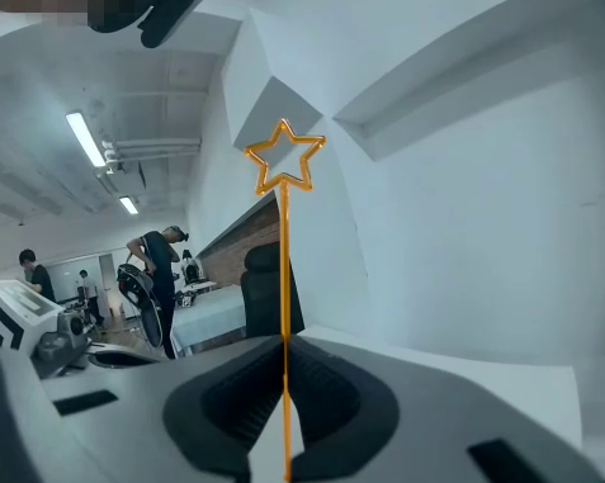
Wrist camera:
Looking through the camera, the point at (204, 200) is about 2.43 meters away.
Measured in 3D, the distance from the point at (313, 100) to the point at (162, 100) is 2.28 meters.
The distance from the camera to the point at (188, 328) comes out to 1.07 meters.
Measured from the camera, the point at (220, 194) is 1.79 meters away.
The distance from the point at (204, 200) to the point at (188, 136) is 1.00 meters.
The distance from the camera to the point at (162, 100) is 1.59 meters.
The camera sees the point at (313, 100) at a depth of 0.53 meters.
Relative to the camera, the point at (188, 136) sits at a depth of 2.27 meters.
